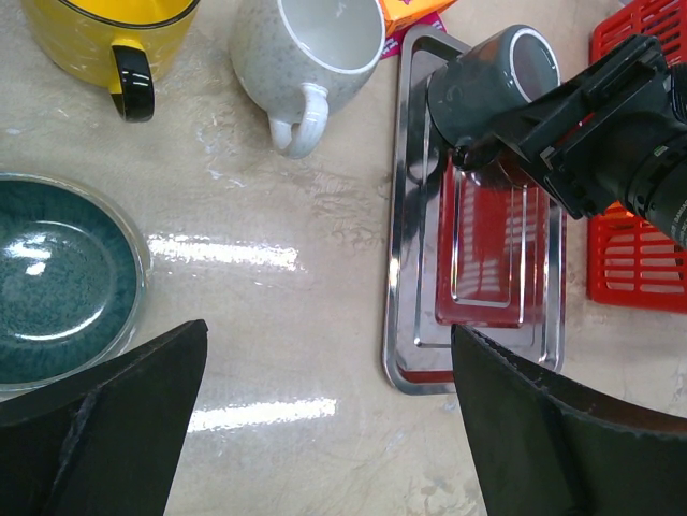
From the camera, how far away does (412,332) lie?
381 millimetres

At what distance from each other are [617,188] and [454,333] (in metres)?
0.195

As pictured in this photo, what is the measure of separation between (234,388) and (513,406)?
0.794ft

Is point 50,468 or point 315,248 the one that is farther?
point 315,248

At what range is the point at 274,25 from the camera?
0.239m

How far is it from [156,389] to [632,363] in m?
0.667

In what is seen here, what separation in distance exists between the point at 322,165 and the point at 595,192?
0.208m

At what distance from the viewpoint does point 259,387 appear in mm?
305

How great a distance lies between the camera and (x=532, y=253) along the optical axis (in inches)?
18.85

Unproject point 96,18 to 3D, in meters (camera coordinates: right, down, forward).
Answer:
(-0.116, -0.111, 0.189)

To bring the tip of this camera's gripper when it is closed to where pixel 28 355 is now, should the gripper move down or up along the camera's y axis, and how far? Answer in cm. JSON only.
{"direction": "down", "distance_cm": 2.6}

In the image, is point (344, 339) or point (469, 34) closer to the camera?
point (344, 339)

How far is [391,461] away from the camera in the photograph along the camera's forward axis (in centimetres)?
36.2

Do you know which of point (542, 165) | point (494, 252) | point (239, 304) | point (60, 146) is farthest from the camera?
point (494, 252)

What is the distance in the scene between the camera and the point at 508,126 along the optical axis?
1.101 ft

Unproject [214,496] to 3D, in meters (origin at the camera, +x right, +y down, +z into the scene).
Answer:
(-0.093, 0.161, 0.284)

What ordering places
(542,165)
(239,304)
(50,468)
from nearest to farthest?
(50,468) < (239,304) < (542,165)

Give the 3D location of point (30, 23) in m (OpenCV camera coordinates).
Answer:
(-0.173, -0.129, 0.225)

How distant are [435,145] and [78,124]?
0.966 feet

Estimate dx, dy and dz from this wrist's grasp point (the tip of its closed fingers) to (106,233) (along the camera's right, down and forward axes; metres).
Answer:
(-0.135, -0.041, 0.096)

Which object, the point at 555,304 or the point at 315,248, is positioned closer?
the point at 315,248

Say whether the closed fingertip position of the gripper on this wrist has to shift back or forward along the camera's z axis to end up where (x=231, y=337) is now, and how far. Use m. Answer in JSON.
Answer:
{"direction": "forward", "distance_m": 0.148}

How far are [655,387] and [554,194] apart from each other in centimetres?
48.9

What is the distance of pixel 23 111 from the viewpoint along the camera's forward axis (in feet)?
0.791

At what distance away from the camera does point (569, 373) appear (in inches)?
19.95

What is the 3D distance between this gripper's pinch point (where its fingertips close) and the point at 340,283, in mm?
198

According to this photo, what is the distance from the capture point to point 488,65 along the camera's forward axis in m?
0.346
